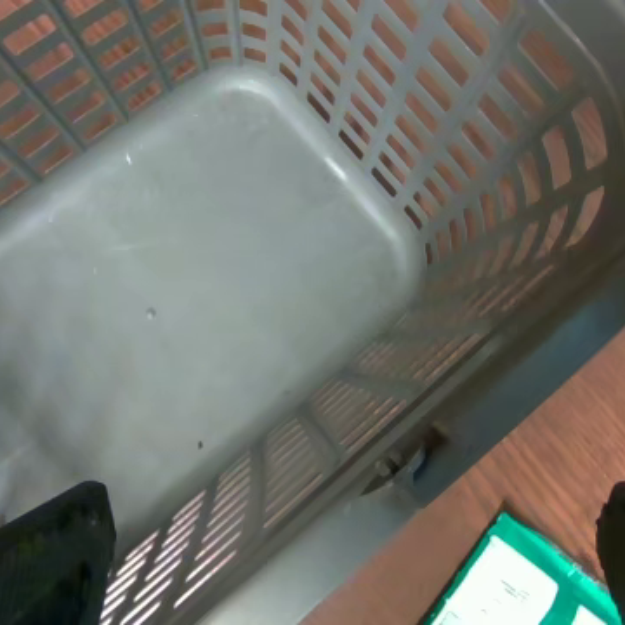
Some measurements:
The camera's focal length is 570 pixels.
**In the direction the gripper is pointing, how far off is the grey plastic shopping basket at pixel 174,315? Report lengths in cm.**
about 29.2 centimetres

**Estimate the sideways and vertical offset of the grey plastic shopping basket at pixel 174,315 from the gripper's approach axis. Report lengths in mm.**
129 millimetres left; 107 millimetres down

